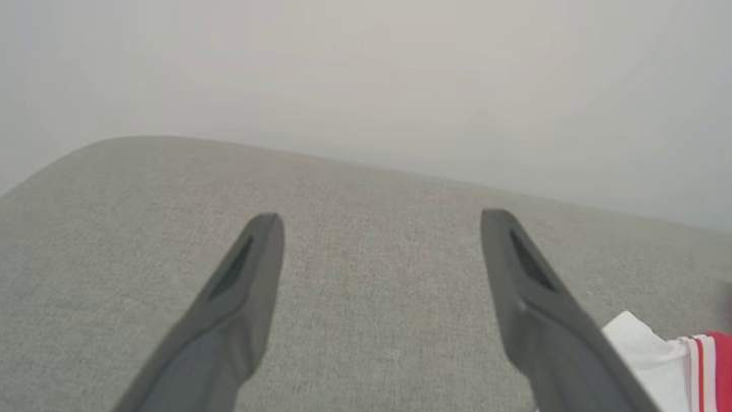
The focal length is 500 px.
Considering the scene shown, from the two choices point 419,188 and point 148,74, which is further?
point 148,74

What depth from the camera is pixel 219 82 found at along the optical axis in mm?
660

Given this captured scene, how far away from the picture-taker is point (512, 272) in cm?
8.1

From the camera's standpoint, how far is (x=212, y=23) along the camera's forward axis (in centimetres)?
61.7

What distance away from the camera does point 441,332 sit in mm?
303

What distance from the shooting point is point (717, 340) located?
0.938ft

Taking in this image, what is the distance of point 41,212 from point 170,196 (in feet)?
0.293

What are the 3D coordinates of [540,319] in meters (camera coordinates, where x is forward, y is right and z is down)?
(0.074, 0.025, 0.016)

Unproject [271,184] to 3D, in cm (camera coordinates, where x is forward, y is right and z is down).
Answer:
(42.8, -7.9, -1.9)

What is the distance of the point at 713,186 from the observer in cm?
70.8

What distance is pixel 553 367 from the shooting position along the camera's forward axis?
70 millimetres

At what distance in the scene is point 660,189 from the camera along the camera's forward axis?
0.716 metres

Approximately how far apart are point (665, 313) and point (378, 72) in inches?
17.06

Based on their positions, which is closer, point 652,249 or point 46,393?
point 46,393

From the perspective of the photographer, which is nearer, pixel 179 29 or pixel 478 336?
pixel 478 336

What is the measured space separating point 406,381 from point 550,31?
0.493 meters

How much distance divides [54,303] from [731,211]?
0.848m

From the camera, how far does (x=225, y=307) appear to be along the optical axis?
0.082 m

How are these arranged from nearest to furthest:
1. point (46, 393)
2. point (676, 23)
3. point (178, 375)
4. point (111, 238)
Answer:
point (178, 375) < point (46, 393) < point (111, 238) < point (676, 23)

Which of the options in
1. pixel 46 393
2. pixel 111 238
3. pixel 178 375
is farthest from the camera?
pixel 111 238

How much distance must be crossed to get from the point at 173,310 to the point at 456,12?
1.539 feet

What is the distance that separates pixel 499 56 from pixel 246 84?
333 millimetres

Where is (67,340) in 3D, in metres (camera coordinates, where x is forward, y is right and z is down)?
(0.280, -0.158, 0.071)
